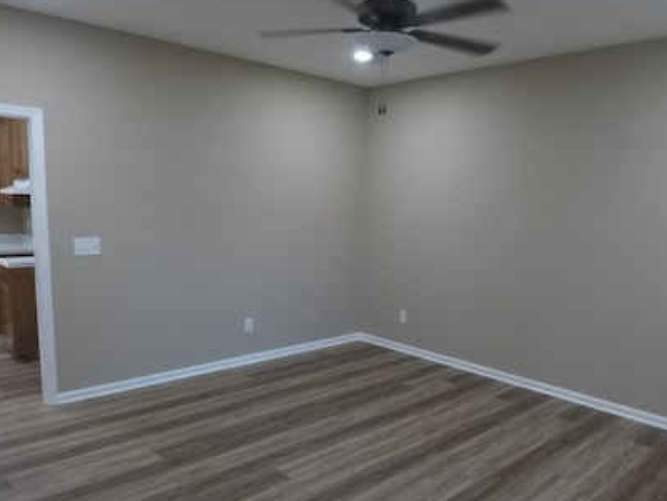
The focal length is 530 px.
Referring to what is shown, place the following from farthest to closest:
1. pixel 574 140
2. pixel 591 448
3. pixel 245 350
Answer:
pixel 245 350, pixel 574 140, pixel 591 448

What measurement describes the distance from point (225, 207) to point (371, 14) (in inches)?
102

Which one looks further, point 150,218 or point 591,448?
point 150,218

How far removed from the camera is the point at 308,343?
5.62 meters

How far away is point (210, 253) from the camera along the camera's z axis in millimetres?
4833

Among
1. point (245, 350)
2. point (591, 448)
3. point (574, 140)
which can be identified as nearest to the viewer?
point (591, 448)

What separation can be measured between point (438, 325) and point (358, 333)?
1166 millimetres

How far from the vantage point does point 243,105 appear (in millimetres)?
4897

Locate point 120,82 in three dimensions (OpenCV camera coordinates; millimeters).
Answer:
(-1581, -1249, 4241)

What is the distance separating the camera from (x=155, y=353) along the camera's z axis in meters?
4.59

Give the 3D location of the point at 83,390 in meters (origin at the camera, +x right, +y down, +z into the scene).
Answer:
(-1.91, 1.09, 4.23)

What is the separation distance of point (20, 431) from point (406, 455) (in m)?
2.56

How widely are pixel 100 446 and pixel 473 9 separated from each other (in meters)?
3.31

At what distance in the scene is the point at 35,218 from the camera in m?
3.98

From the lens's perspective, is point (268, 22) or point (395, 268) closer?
point (268, 22)

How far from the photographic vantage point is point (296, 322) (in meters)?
5.50

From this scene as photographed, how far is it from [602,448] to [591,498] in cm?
69

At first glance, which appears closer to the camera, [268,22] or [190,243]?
[268,22]

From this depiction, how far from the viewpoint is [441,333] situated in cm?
518

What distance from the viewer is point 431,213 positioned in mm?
5218

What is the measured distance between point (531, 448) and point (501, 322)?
150cm

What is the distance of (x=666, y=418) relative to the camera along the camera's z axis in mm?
3613

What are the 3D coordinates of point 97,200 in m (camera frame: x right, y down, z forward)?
(-1.76, -0.36, 4.21)
